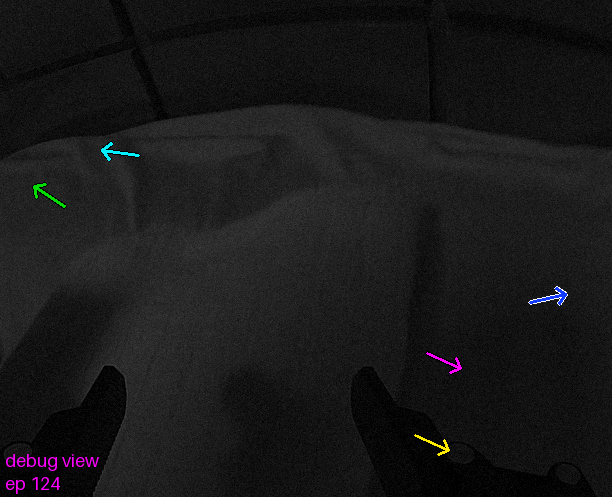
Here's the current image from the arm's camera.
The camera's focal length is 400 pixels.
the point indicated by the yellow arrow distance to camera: 7.8 cm
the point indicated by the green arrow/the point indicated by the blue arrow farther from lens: The point indicated by the green arrow
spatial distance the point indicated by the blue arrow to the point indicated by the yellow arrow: 25.1 cm
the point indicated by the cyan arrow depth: 50.0 cm
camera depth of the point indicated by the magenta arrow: 24.0 cm
